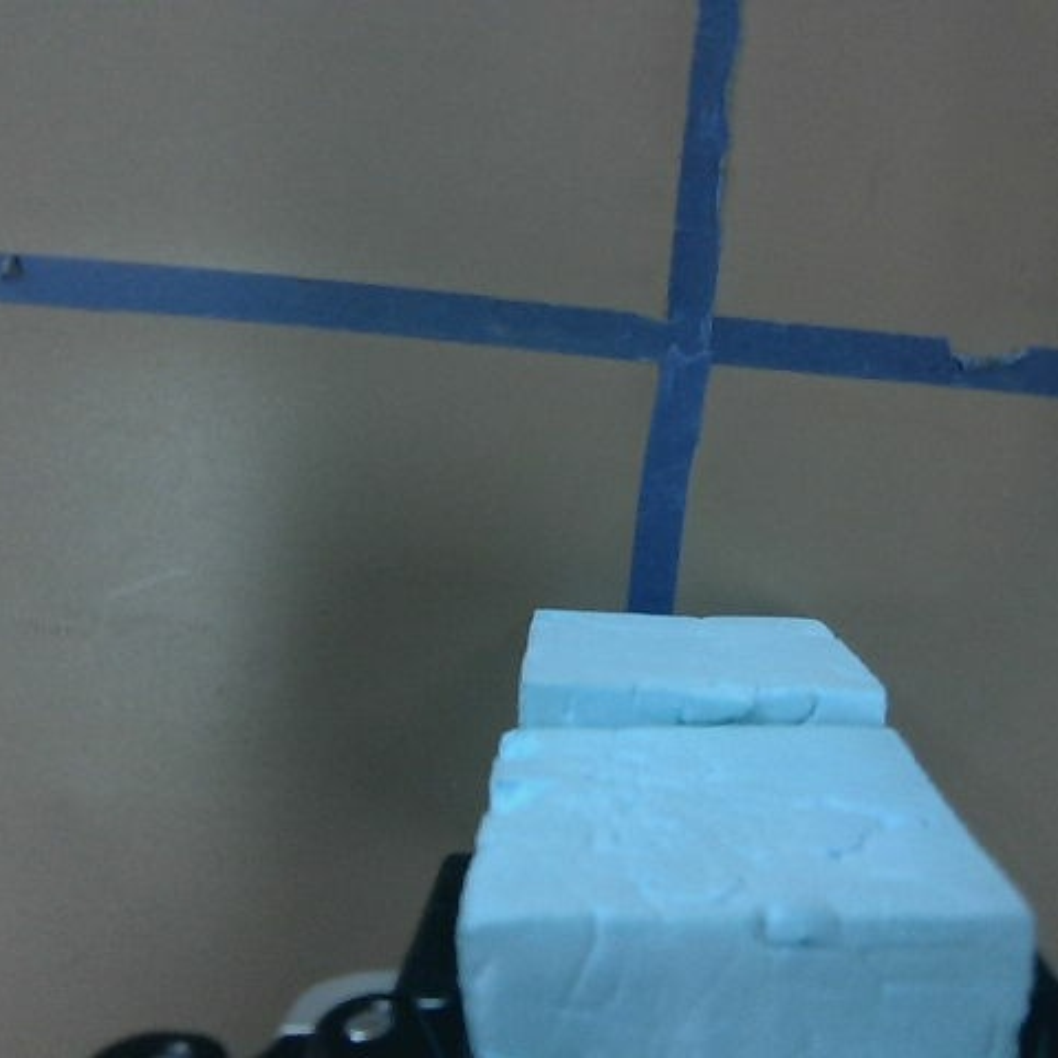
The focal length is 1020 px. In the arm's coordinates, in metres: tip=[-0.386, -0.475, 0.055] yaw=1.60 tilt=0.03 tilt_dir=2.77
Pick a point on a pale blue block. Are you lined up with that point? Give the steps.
Pale blue block: pixel (737, 913)
Going straight down, the gripper lands at: (676, 773)
Offset right in the picture ~ 0.001 m
Offset up in the picture ~ 0.020 m (as if seen from straight overhead; perspective puts the point's pixel below the landing spot)
Picture right, in the arm's axes = (cos(yaw), sin(yaw)) = (cos(1.60), sin(1.60)) = (-0.029, 1.000)
Picture up, in the arm's axes = (-sin(yaw), cos(yaw)) = (-1.000, -0.029)
Move = offset right * picture right + offset up * picture up = 0.001 * (-0.029, 1.000) + 0.020 * (-1.000, -0.029) = (-0.020, 0.000) m
Target = tip + move = (-0.386, -0.475) + (-0.020, 0.000) = (-0.406, -0.475) m
Length of the move = sqrt((-0.020)**2 + 0.000**2) = 0.02000 m
Lined up (within 0.02 m)? 0.02000 >= 0.02, so no
